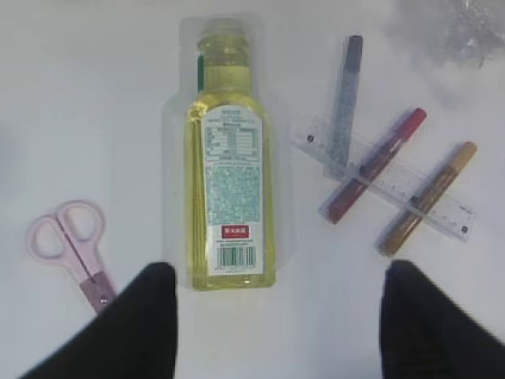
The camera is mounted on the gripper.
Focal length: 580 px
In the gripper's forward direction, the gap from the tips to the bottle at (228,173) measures twenty-seven centimetres.
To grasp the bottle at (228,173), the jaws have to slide left.
